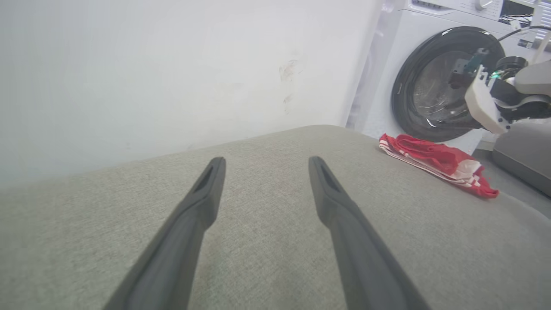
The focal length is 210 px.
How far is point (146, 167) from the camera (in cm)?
27.1
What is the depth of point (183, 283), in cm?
6.1
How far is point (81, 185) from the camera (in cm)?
21.9
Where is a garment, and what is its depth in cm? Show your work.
Position in the image: (434, 162)
Endpoints: (434, 175), (448, 146)
Apparent span = √((448 - 434)² + (175 - 146)²) = 32 px
Real span ≈ 5.6 cm
Depth = focal length × real span / apparent span = 210 × 5.6 / 32 = 36.8 cm
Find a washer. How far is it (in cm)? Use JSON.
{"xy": [378, 99], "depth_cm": 86.2}
